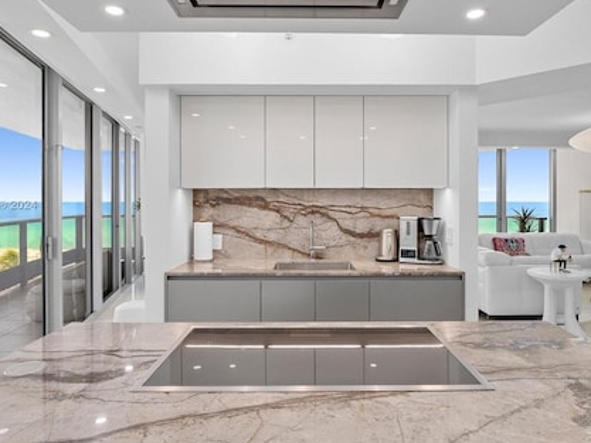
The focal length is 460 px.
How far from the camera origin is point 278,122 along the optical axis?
355 cm

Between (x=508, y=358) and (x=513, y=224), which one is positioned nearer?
(x=508, y=358)

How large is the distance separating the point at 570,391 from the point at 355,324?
79cm

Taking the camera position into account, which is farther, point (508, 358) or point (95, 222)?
point (95, 222)

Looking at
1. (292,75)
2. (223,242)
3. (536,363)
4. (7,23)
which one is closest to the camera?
(536,363)

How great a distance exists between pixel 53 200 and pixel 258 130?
6.83ft

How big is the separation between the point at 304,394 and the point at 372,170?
263 centimetres

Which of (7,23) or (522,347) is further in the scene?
(7,23)

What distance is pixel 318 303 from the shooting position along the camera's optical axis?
10.7 feet

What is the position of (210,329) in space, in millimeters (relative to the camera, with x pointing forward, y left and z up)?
(1769, 324, -411)

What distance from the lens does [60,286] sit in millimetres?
4330

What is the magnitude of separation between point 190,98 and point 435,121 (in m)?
1.95

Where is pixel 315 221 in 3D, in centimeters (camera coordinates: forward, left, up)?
(390, -17, 0)

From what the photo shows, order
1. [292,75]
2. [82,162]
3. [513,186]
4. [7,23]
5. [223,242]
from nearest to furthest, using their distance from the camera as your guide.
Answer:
1. [7,23]
2. [292,75]
3. [223,242]
4. [82,162]
5. [513,186]

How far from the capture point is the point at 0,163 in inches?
132

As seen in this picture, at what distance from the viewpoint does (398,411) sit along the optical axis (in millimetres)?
1061

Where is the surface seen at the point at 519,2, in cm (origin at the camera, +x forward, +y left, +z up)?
(161, -82, 80)

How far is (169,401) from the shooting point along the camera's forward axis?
3.70 ft

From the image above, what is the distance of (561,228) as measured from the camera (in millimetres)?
9147

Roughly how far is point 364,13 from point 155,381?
4.27 ft

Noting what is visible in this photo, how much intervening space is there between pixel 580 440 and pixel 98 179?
18.6ft

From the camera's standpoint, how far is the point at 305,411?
1067mm

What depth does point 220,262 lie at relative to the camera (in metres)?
3.71
